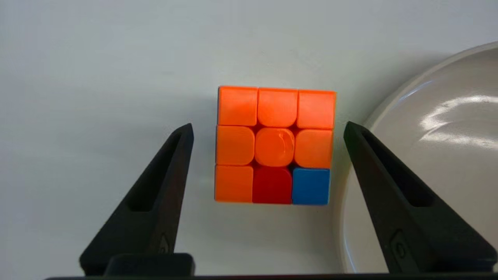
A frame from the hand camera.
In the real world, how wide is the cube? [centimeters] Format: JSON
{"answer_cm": 5.7}
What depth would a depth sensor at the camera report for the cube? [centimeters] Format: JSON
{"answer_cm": 12.1}
